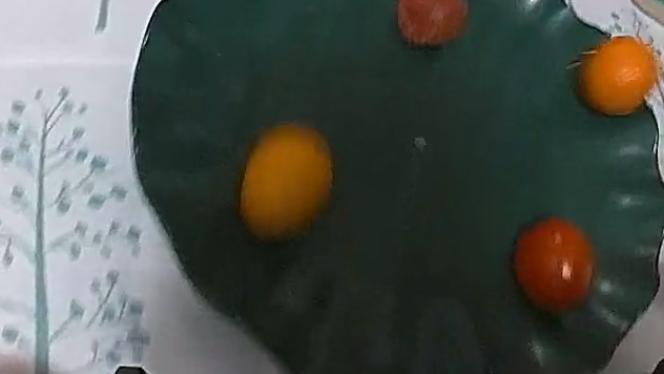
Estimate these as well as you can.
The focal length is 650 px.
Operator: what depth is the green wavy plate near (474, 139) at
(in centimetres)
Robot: 28.1 cm
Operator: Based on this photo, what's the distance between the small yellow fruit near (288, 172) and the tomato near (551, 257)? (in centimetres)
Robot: 10.8 cm
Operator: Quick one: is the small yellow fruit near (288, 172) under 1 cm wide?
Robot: no
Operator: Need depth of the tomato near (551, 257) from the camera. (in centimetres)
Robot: 24.0 cm
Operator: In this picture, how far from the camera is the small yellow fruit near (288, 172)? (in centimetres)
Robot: 21.8 cm
